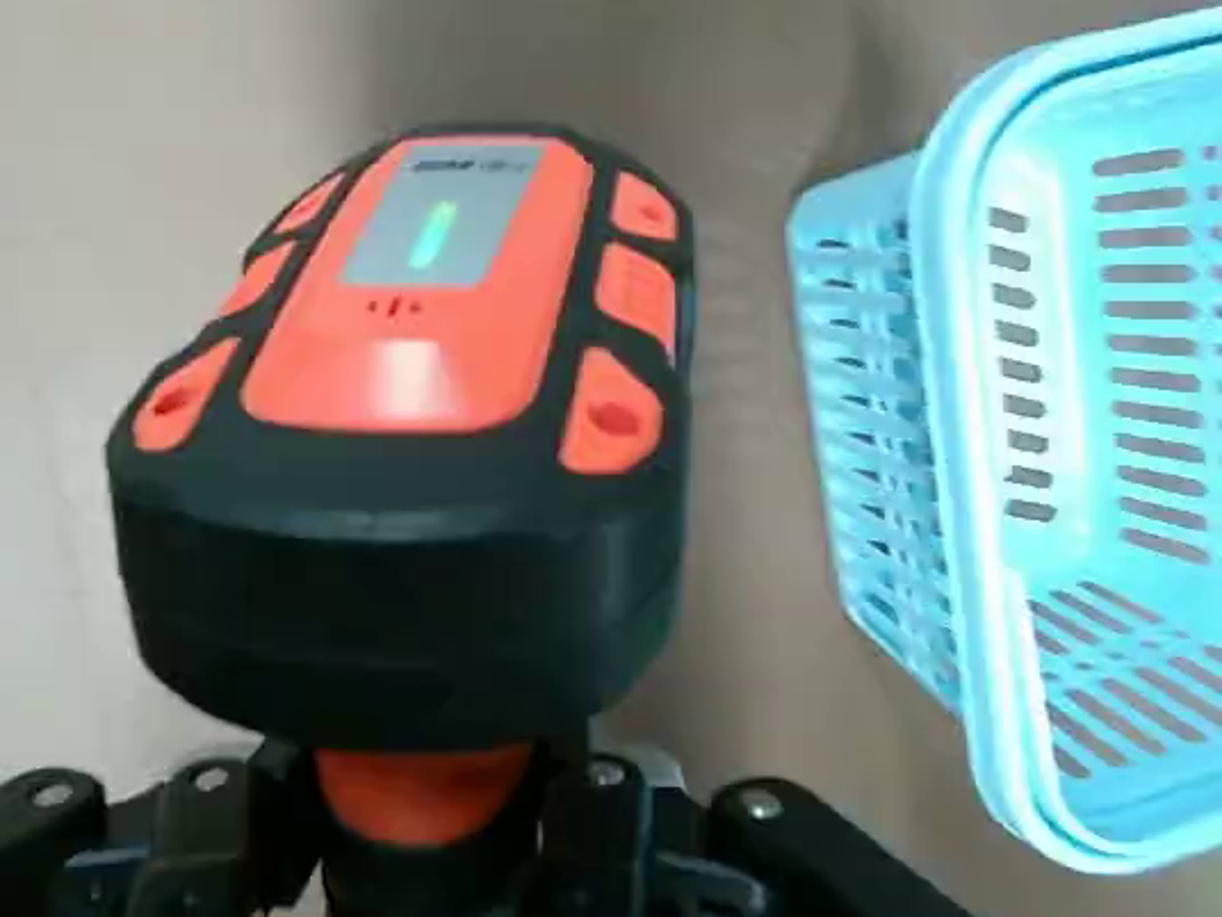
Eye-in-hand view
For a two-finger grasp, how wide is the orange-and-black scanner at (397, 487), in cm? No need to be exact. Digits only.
6
